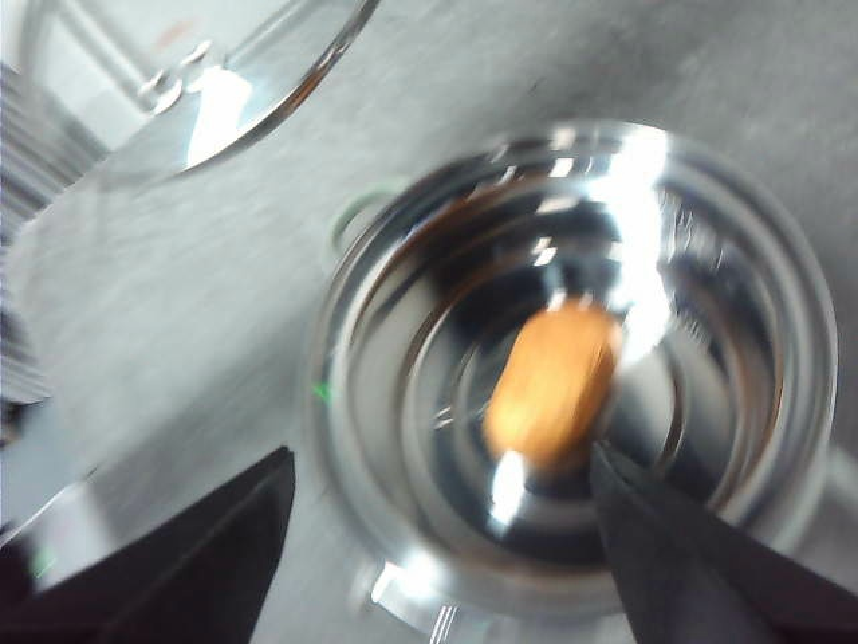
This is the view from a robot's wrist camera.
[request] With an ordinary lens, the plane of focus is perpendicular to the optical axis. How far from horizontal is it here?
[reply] approximately 32°
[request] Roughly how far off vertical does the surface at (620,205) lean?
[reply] approximately 13°
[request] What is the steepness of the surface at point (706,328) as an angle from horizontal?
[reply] approximately 69°
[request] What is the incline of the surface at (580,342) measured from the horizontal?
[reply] approximately 19°
